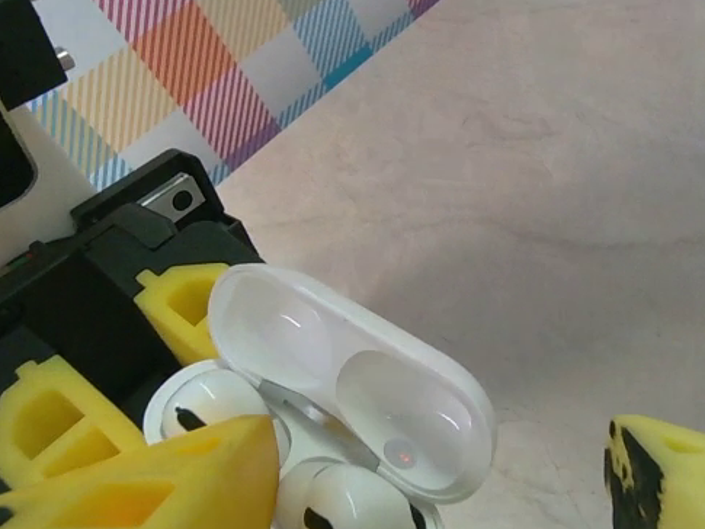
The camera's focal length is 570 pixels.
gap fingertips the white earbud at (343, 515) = 2 centimetres
